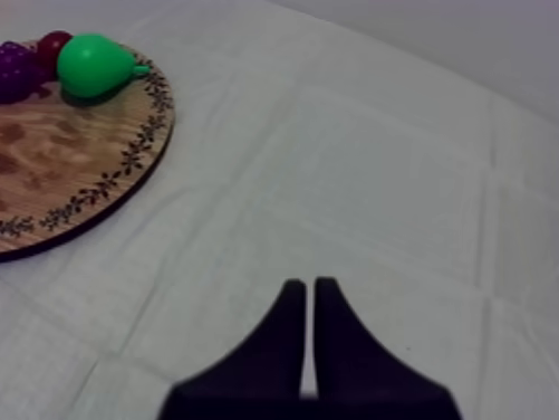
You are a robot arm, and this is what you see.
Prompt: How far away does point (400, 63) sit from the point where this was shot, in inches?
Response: 21.6 in

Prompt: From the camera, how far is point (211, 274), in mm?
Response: 300 mm

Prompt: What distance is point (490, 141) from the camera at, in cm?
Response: 47.4 cm

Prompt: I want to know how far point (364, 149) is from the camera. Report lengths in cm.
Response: 41.7 cm

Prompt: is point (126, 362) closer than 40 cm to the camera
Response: yes

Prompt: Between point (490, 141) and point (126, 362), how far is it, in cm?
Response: 45.2 cm

